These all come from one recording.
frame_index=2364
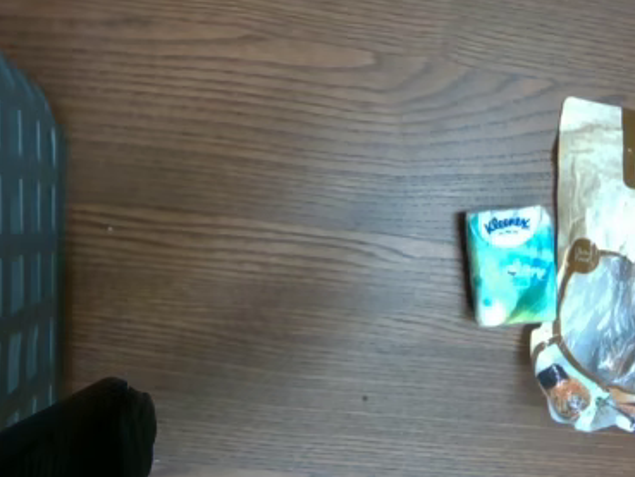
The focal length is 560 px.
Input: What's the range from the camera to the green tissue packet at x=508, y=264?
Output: About 0.35m
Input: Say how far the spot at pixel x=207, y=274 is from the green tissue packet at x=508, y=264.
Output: About 0.19m
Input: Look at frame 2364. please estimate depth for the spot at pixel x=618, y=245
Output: About 0.35m
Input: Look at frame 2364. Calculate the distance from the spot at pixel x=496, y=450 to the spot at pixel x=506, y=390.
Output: About 0.04m
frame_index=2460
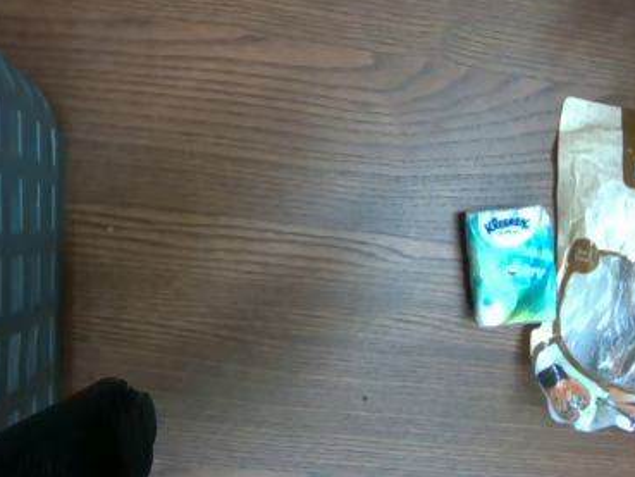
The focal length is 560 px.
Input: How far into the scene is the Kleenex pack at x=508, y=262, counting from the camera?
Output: About 0.35m
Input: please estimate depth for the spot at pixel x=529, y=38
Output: About 0.37m
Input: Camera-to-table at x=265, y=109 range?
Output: About 0.38m
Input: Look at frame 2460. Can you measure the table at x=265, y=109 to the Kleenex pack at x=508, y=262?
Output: About 0.19m
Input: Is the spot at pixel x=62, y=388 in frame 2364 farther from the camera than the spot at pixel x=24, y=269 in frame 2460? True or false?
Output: True
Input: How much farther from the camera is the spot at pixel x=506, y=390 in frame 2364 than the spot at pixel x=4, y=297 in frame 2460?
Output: 0.11m
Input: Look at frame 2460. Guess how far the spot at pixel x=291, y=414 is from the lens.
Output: About 0.38m
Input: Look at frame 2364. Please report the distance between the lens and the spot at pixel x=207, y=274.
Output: About 0.38m
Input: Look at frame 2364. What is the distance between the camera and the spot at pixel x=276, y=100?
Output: About 0.38m
